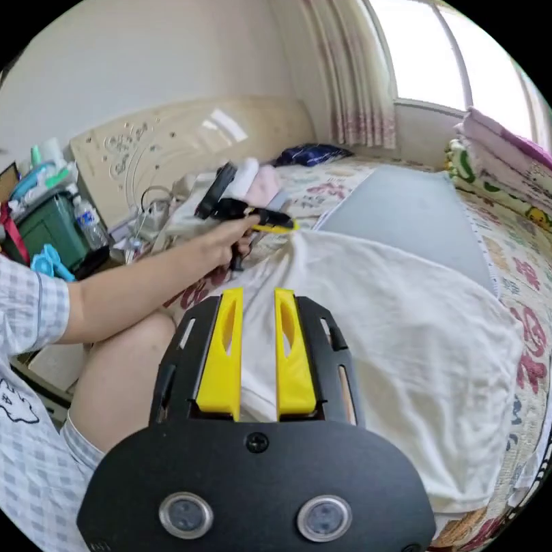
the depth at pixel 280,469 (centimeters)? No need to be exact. Depth: 3 cm.
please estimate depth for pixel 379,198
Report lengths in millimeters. The depth is 712 mm.
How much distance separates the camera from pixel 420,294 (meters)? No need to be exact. About 0.26 m from the camera.
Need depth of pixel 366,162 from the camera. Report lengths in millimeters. Around 1460 mm.
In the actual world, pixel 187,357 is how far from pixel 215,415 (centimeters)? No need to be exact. They're about 3 cm apart.
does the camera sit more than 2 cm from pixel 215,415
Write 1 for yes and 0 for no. 1
